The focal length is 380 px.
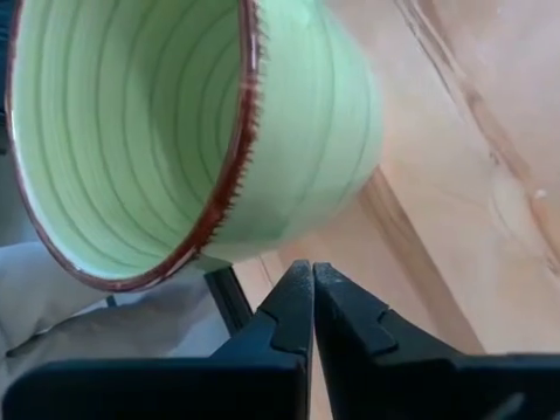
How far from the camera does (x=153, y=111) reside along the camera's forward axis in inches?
4.93

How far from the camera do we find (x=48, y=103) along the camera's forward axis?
0.106m

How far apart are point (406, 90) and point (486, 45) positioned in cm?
3.0

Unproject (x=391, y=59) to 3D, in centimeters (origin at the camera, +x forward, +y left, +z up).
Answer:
(15.0, -4.4, 6.0)

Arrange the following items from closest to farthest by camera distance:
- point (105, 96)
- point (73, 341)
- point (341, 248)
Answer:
point (105, 96), point (341, 248), point (73, 341)

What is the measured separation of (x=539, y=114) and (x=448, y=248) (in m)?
0.055

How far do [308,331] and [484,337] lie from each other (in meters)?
0.103

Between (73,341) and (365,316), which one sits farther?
(73,341)

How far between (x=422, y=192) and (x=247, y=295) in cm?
10.5

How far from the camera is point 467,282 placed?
0.461 ft

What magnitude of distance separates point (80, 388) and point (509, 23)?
0.155m

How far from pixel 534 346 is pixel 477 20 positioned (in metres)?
0.115

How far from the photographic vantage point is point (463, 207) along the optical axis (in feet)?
0.457

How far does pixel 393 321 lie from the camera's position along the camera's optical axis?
7.0cm

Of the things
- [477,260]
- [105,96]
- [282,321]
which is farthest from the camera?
[477,260]

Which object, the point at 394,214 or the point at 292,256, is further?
the point at 292,256

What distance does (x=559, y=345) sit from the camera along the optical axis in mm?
126

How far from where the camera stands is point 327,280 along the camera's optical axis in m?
0.091

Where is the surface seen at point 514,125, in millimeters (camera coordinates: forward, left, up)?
(128, -80, 29)

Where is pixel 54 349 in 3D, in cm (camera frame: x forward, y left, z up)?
(49.3, 29.7, -18.3)

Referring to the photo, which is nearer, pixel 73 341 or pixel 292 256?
pixel 292 256

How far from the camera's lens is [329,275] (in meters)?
0.096

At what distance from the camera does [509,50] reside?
128 millimetres
